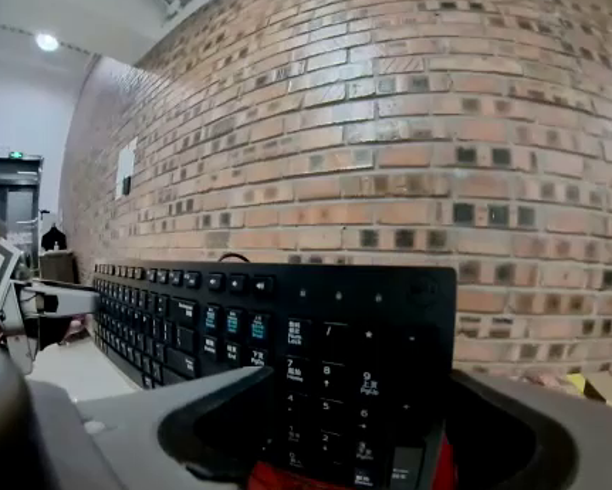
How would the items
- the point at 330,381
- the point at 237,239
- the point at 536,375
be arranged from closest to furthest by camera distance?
the point at 330,381 → the point at 536,375 → the point at 237,239

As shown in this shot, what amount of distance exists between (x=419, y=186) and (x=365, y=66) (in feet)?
1.126

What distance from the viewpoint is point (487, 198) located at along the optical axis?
1.069 feet

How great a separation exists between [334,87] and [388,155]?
24.0 centimetres

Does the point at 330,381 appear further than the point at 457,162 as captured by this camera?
No

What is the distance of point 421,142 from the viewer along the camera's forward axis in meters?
0.390

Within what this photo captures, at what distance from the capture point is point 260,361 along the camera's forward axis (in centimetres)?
10.7

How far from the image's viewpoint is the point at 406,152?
405 mm

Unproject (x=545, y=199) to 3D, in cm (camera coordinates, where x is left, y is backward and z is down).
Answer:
(-46.5, -26.1, -10.9)

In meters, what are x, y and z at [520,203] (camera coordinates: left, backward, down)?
(-0.412, -0.291, -0.096)

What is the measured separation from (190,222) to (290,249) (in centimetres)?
42.8

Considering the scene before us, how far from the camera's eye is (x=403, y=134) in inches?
16.01

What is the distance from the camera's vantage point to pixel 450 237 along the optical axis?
0.365m

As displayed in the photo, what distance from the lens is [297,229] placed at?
537 mm

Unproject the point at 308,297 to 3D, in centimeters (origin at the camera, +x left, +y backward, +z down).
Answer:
(-0.1, -10.3, 2.5)

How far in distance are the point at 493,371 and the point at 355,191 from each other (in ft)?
1.704

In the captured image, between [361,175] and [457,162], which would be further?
[361,175]

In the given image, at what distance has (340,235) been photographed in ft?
1.582

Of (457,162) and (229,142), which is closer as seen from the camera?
(457,162)

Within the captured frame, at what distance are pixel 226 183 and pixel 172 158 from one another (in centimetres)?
37.8

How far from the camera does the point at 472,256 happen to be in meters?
0.343

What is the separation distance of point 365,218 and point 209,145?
58.9cm

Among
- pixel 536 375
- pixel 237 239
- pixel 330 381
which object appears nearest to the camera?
pixel 330 381
